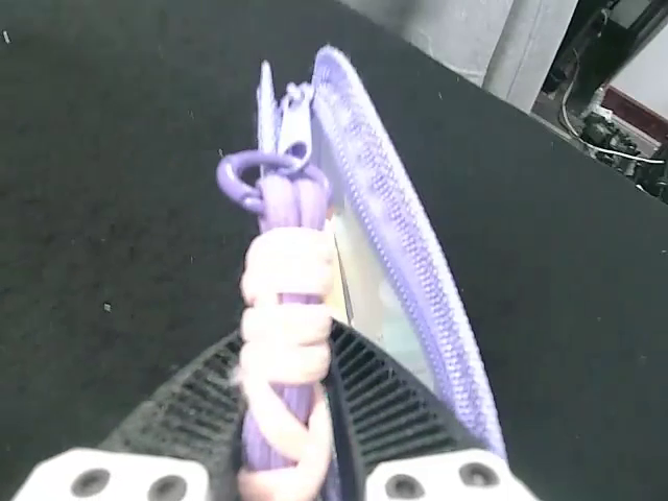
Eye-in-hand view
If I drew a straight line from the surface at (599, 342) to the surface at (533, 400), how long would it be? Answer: Around 7.0 cm
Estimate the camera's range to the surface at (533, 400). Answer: Around 31.2 cm
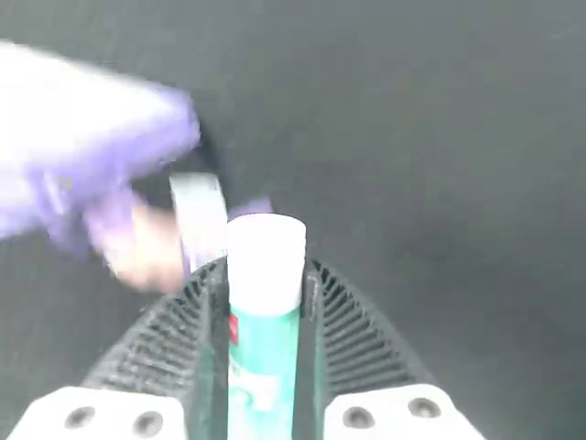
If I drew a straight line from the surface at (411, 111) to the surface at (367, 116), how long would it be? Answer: Around 3.0 cm
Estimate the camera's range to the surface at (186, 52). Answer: Around 29.1 cm
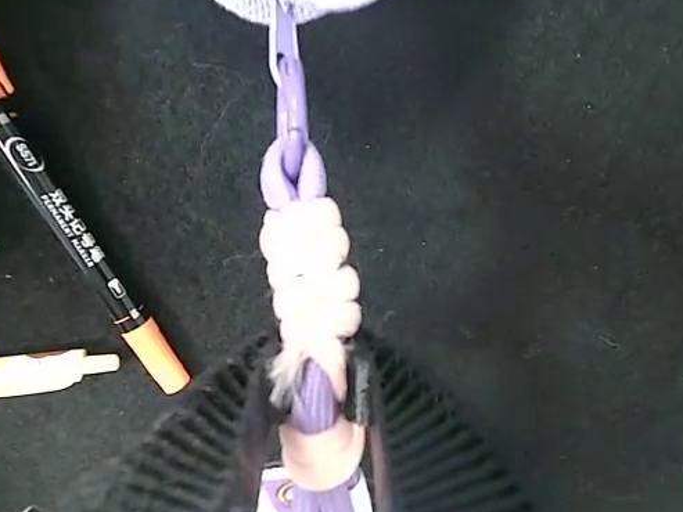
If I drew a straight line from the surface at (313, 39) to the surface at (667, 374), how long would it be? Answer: Around 16.7 cm
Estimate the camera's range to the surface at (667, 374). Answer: Around 22.3 cm
